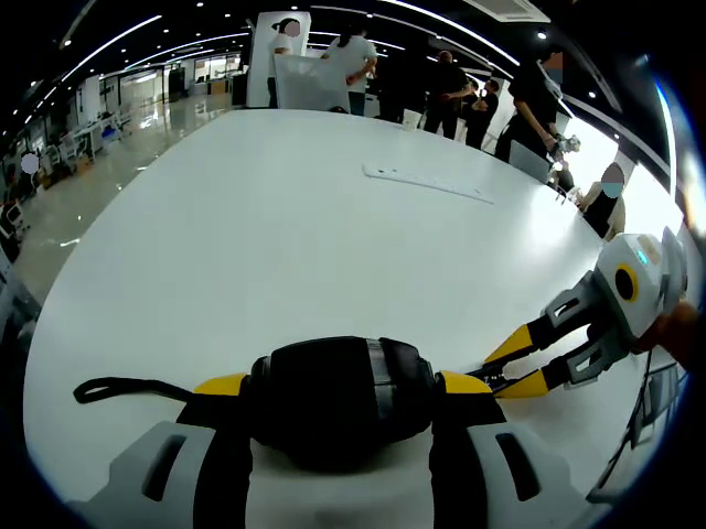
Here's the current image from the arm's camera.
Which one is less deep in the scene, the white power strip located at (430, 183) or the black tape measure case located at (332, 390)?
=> black tape measure case
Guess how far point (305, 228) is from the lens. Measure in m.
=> 0.259
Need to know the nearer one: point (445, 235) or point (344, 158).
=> point (445, 235)
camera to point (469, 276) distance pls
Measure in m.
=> 0.254
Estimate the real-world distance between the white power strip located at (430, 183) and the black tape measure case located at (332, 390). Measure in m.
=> 0.447
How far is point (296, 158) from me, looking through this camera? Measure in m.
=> 0.399
